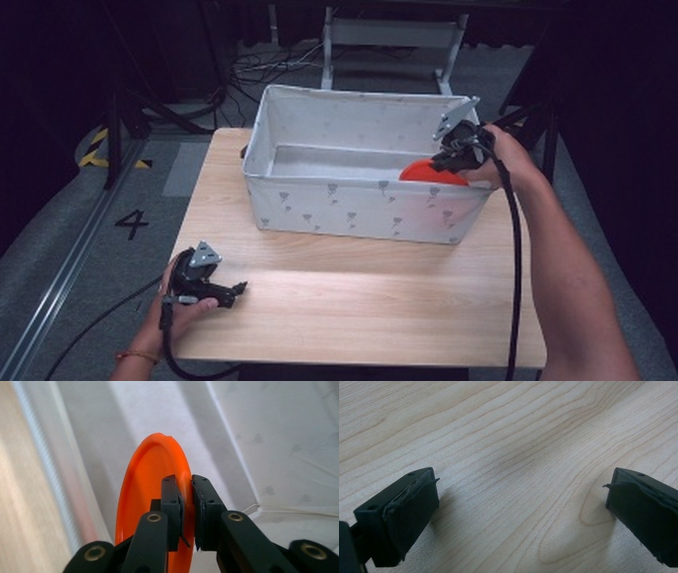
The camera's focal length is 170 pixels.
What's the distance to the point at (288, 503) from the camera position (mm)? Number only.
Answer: 275
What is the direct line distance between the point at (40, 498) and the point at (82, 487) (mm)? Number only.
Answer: 55
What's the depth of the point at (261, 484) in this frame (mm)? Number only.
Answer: 314
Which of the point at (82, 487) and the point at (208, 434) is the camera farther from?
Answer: point at (208, 434)
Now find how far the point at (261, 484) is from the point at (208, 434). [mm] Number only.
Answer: 135
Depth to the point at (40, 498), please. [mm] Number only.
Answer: 239
